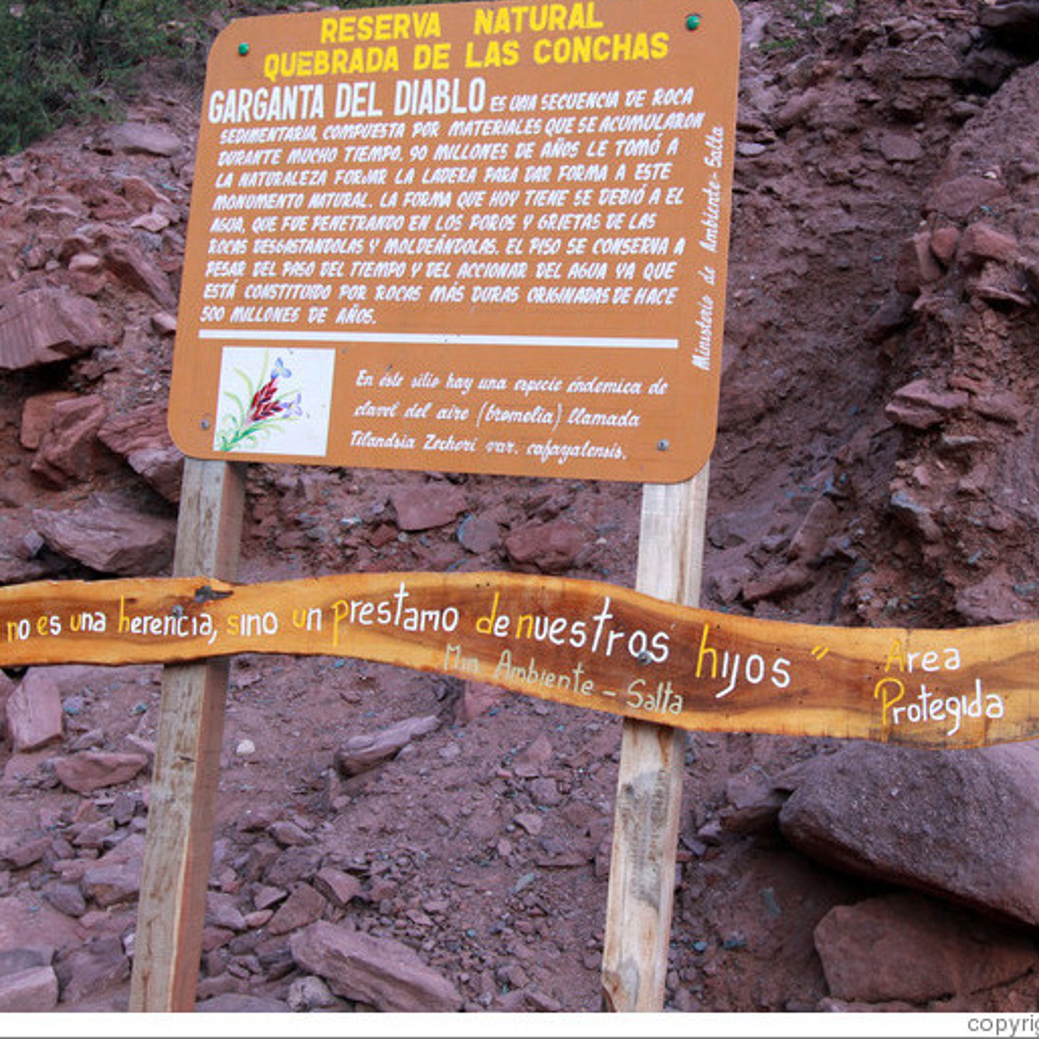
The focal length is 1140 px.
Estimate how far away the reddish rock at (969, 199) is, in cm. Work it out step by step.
Edges: (933, 213), (992, 178)
Actual size ≈ 35.6 cm
Size in the image = √((992 - 933)² + (213 - 178)²) = 69 px
Depth = focal length × actual size / size in the image = 1140 × 35.6 / 69 = 588.2 cm
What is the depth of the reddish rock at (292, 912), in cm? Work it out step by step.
Edges: (313, 886), (272, 935)
Actual size ≈ 24.4 cm
Size in the image = √((313 - 272)² + (935 - 886)²) = 64 px
Depth = focal length × actual size / size in the image = 1140 × 24.4 / 64 = 434.6 cm
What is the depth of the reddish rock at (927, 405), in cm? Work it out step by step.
Edges: (885, 405), (968, 405)
Actual size ≈ 36.7 cm
Size in the image = 968 - 885 = 83 px
Depth = focal length × actual size / size in the image = 1140 × 36.7 / 83 = 504.1 cm
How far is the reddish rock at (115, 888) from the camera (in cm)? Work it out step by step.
Edges: (81, 884), (140, 884)
Actual size ≈ 23.8 cm
Size in the image = 140 - 81 = 59 px
Depth = focal length × actual size / size in the image = 1140 × 23.8 / 59 = 459.9 cm
